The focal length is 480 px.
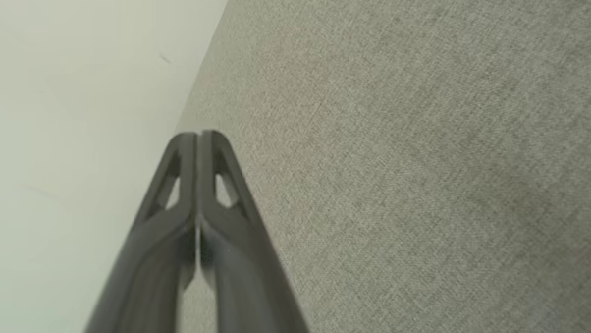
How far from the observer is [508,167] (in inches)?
6.77

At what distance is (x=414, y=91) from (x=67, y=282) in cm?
79.1

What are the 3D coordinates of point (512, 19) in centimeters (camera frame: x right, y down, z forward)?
(7.5, -5.2, 17.7)

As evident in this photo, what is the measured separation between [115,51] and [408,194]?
1.702 feet

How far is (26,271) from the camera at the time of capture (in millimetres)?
782

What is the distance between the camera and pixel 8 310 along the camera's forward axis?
82.1 centimetres

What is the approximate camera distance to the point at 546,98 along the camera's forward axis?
16.4cm

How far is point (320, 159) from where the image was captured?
0.25 m

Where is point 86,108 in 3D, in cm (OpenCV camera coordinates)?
(-29.3, -7.8, 64.3)

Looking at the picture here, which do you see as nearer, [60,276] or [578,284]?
[578,284]

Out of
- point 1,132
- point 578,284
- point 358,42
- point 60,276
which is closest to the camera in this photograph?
point 578,284

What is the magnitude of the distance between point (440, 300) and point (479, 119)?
0.212 feet

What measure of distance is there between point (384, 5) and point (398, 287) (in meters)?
0.13

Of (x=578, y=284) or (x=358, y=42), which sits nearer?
(x=578, y=284)

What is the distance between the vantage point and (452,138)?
0.624ft

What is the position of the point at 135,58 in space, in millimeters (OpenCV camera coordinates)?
(-216, -144, 621)

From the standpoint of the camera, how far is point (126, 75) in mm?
631

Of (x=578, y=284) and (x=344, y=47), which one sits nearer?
(x=578, y=284)

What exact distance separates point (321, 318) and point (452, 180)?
0.294 feet

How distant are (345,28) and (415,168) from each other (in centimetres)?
9.5

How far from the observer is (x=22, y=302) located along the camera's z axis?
0.82 meters

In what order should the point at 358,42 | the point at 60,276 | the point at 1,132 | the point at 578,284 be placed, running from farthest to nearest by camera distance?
the point at 60,276 > the point at 1,132 > the point at 358,42 > the point at 578,284

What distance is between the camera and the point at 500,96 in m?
0.18
